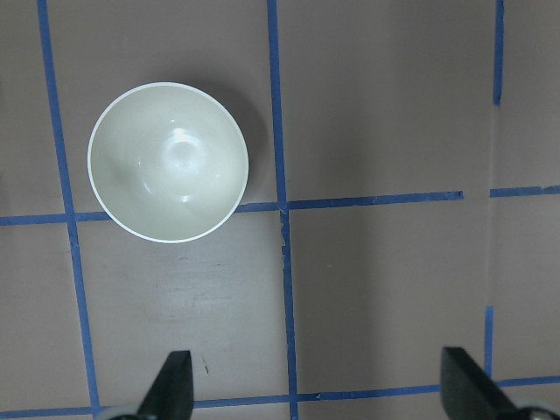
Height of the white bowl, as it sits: 66 mm
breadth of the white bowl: 149 mm
